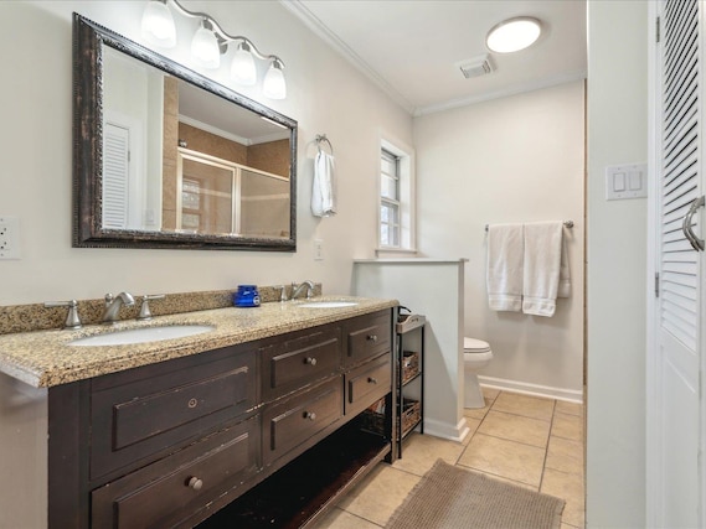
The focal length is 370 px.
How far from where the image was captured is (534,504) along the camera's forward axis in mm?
1575

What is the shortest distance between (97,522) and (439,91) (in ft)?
10.8

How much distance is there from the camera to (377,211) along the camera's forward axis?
2871 mm

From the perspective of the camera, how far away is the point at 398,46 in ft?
8.14

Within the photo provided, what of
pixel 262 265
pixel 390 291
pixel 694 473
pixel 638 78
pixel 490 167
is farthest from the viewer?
pixel 490 167

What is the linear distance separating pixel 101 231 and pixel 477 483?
1912 mm

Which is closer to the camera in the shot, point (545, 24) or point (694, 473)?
point (694, 473)

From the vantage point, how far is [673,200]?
0.91 meters

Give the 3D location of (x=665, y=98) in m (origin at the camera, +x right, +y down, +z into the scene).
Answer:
(0.86, -0.46, 0.97)

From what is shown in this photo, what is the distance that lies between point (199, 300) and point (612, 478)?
5.37 feet

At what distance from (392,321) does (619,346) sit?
3.36ft

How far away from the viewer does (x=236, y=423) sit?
1.07 meters

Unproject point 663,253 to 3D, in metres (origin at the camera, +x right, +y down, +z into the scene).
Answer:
(0.87, -0.03, 0.99)

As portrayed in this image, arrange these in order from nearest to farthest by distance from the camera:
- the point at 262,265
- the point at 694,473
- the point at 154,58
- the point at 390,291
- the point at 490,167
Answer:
the point at 694,473 → the point at 154,58 → the point at 262,265 → the point at 390,291 → the point at 490,167

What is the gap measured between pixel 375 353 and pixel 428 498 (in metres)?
0.68

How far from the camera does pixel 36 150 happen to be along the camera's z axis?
1161 mm

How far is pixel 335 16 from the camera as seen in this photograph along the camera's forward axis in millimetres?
2191

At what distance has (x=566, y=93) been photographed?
2.77 meters

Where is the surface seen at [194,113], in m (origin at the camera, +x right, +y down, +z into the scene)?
(-0.67, -0.64, 1.60)

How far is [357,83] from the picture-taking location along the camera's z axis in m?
2.69

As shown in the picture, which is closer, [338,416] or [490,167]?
[338,416]

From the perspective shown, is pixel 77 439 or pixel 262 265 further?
pixel 262 265

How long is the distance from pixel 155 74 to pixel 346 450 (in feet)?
6.10
